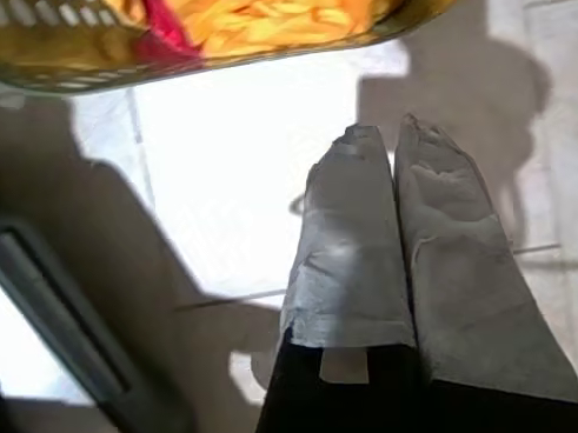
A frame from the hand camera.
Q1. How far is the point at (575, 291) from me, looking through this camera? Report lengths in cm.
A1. Approx. 65.0 cm.

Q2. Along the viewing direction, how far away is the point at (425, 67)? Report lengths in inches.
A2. Approx. 24.9 in.

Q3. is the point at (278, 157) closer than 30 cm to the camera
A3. No.

